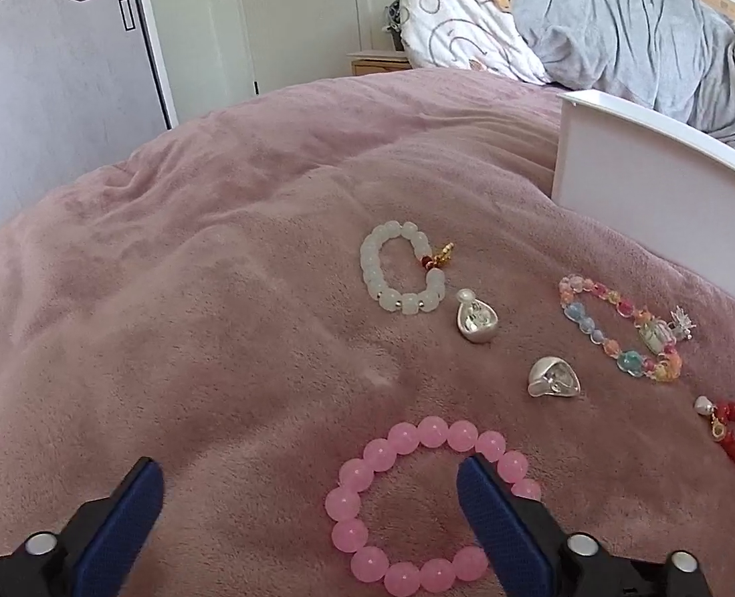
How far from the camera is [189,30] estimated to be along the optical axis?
175.4cm

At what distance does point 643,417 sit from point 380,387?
0.409ft

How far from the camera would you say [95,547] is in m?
0.056

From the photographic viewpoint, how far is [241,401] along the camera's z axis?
0.151 m

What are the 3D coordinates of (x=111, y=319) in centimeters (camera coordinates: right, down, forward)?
(-13.0, 0.8, 18.0)

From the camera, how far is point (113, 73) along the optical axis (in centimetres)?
109.5

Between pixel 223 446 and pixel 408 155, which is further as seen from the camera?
pixel 408 155

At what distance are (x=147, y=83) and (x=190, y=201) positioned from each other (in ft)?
4.592

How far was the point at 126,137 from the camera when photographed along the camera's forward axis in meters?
1.245

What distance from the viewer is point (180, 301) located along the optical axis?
0.189m

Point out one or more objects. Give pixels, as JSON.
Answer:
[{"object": "pink bead bracelet", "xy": [356, 558]}]

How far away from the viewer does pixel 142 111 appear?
49.57 inches

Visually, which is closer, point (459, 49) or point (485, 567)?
point (485, 567)

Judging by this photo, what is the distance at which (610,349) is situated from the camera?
18.2 cm

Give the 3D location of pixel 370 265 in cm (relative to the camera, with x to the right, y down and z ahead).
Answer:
(0.2, -1.8, 21.9)

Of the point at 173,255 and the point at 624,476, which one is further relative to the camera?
the point at 173,255

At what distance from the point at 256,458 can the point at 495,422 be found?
0.094 m

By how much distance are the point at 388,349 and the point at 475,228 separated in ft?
0.385
